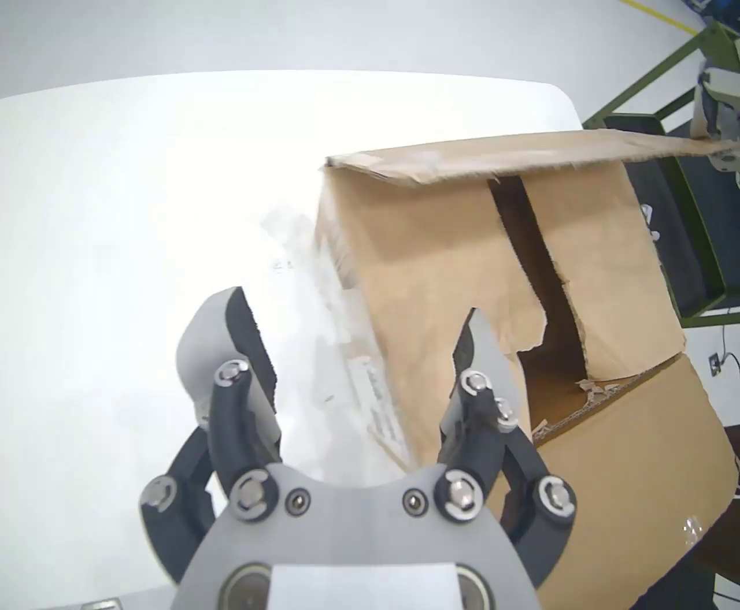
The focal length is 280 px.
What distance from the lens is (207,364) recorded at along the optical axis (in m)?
0.086

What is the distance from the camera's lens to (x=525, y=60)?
138.7cm

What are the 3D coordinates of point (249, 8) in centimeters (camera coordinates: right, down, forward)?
(-46.7, -126.5, 106.3)

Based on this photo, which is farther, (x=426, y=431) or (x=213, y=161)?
(x=213, y=161)

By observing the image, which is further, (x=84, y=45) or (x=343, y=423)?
(x=84, y=45)

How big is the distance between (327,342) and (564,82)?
6.858 feet

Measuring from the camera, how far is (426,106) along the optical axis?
0.413 m

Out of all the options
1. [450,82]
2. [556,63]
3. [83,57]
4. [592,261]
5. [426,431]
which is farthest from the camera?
[556,63]

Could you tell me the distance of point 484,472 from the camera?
0.066 meters

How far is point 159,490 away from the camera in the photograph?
7.0cm

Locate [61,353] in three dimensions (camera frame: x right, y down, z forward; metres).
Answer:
(-0.313, 0.048, 0.268)

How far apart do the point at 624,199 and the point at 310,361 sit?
0.375 metres

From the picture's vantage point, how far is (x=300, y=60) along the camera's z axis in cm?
107.1

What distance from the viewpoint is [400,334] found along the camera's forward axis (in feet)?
0.609

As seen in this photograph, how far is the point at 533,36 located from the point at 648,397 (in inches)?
85.99

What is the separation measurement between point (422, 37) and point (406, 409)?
1747 mm

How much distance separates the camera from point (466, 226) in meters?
0.211

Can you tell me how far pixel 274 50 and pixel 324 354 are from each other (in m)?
1.345

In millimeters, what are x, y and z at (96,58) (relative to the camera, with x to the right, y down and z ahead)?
(-969, -918, 881)

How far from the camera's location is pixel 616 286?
24.8cm

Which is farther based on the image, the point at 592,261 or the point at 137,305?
the point at 137,305

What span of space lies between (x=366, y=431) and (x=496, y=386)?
0.875ft

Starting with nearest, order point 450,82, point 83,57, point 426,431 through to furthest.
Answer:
point 426,431
point 450,82
point 83,57
